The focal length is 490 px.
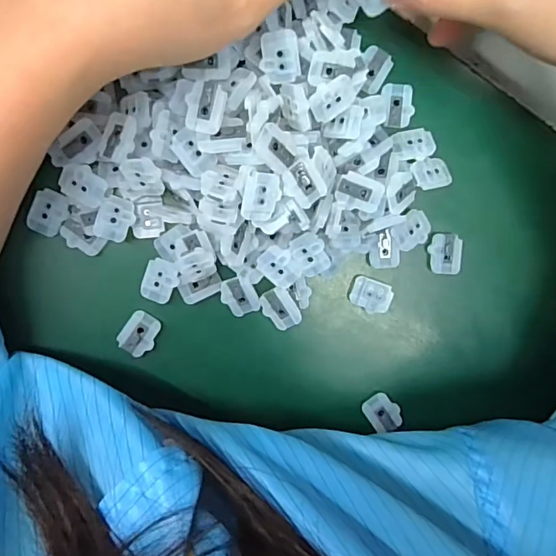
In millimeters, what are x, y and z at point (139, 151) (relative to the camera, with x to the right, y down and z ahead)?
(-64, -58, 217)

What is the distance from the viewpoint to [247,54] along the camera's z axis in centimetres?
21.3

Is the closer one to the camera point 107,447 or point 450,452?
point 107,447

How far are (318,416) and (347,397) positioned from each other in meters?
0.020

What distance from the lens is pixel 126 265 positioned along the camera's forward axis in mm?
244

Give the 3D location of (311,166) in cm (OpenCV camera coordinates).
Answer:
(1.4, -5.1, 21.7)

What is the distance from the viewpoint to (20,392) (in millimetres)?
212

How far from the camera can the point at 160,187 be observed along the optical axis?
222mm

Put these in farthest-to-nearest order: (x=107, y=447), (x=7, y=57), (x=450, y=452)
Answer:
1. (x=450, y=452)
2. (x=107, y=447)
3. (x=7, y=57)

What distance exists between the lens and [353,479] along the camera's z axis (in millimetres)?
204

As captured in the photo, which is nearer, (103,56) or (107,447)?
(103,56)

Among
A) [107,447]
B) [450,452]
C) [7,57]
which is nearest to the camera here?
[7,57]

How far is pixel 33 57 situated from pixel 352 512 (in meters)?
0.198

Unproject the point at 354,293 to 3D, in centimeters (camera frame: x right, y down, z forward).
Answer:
(3.9, 0.7, 26.3)

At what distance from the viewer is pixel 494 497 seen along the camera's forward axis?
0.214 m

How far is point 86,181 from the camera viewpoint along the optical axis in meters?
0.221

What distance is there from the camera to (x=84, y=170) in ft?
0.718

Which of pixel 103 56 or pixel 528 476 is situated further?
pixel 528 476

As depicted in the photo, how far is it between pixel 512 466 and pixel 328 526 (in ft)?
0.290

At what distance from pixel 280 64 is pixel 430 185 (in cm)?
9.9

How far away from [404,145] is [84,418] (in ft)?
0.650

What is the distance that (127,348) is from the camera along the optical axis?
0.247m

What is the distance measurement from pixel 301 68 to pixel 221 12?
49 millimetres
